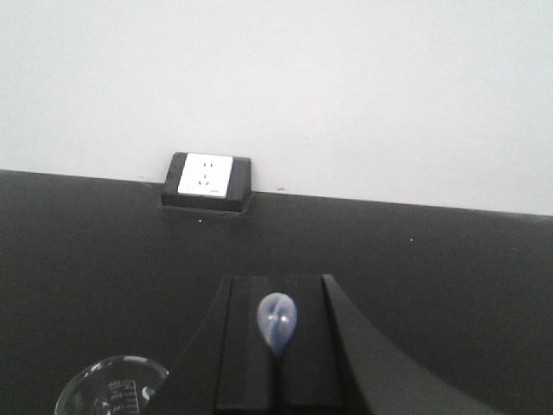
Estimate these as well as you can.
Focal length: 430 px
Is it the case that the spot at 369,14 is closer to the camera than the spot at 12,302? Answer yes or no.
No
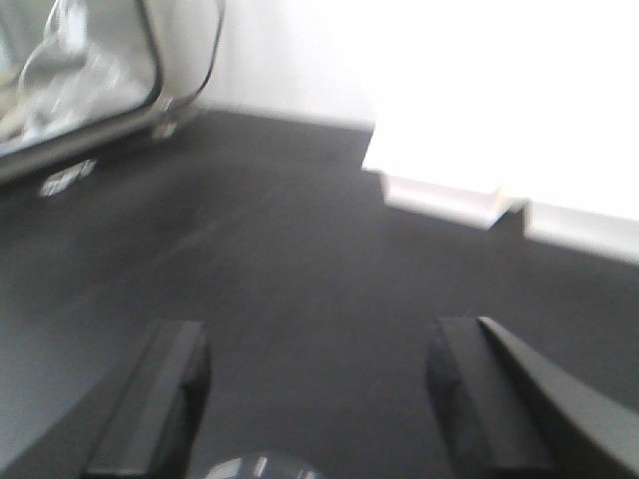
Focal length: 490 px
Is it the case that the spot at 199,258 is closer to the camera than the spot at 288,423? Answer yes or no.
No
